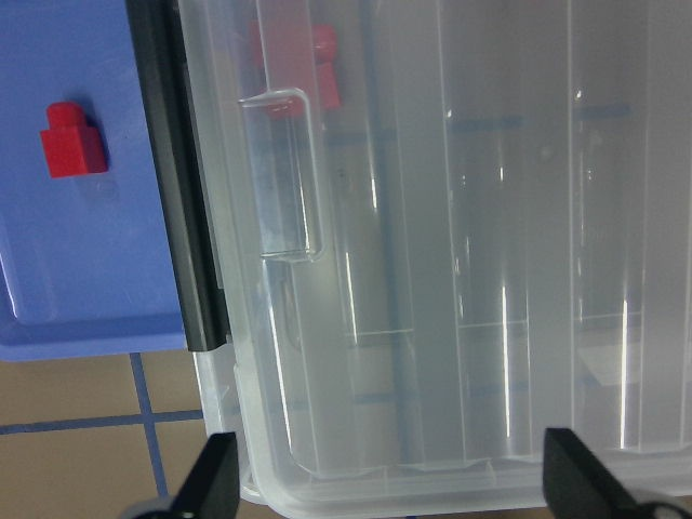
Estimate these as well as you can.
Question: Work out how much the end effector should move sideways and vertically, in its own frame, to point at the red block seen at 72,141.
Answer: 0.230 meters left / 0.125 meters up

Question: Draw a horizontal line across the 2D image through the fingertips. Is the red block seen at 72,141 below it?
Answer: no

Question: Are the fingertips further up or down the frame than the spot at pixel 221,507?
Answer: up

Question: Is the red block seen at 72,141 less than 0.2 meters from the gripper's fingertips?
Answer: no

